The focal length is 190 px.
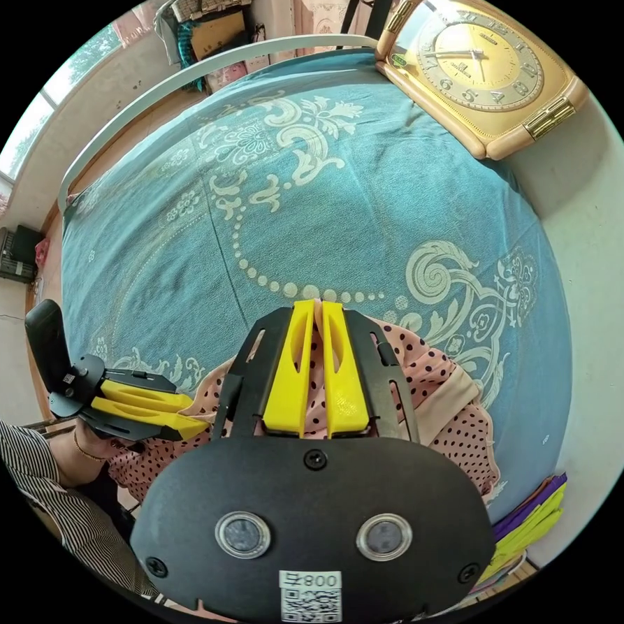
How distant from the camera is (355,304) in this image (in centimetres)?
25.1

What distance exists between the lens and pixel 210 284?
257 millimetres

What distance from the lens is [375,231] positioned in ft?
0.832

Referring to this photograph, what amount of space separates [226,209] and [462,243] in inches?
15.00

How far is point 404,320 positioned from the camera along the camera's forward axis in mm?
249

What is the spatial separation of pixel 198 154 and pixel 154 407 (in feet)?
1.379

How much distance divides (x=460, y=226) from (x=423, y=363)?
23.4 cm

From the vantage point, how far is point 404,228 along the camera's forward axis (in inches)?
9.96

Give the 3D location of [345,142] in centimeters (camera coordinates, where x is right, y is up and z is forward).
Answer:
(5.7, 29.4, 25.9)

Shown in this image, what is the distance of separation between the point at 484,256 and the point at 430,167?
187mm

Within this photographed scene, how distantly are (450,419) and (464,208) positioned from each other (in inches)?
13.86

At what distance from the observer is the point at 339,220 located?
25.6cm

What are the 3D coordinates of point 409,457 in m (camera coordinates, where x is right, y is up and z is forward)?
(0.029, -0.044, 0.045)

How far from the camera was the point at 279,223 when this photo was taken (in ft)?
0.846

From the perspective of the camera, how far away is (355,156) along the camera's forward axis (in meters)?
0.258

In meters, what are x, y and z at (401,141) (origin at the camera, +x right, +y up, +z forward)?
(0.166, 0.319, 0.257)

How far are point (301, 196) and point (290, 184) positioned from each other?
0.029m

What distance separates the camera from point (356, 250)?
25.6 centimetres
